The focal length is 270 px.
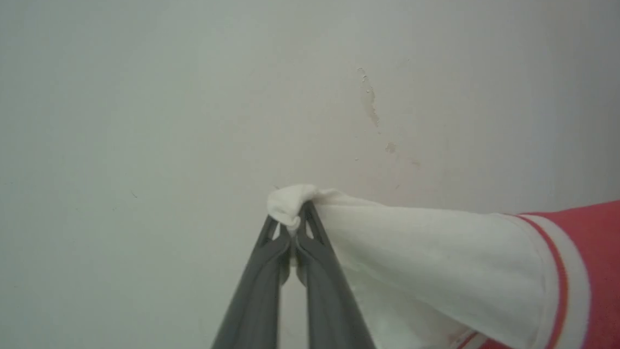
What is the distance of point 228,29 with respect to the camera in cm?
37.3

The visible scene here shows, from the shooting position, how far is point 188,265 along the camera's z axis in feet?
1.265

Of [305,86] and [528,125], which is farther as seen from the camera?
[528,125]

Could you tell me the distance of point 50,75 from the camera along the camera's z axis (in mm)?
333

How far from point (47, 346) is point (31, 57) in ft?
1.343

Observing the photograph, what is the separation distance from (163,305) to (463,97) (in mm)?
575

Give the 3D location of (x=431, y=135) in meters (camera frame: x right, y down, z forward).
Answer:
(0.198, -0.063, 0.443)

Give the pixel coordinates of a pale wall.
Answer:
[172, 85]

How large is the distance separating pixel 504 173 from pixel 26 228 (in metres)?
0.758

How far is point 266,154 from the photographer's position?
400 mm

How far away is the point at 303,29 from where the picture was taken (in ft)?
1.289

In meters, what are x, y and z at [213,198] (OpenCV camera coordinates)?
(-0.142, 0.035, 0.389)

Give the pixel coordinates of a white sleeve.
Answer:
(423,254)

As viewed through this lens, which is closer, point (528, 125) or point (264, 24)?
point (264, 24)

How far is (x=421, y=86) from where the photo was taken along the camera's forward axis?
1.418 ft

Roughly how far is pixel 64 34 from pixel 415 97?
1.660 feet

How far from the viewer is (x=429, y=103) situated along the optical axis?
17.21 inches

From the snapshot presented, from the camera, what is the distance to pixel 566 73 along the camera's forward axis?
0.486 m
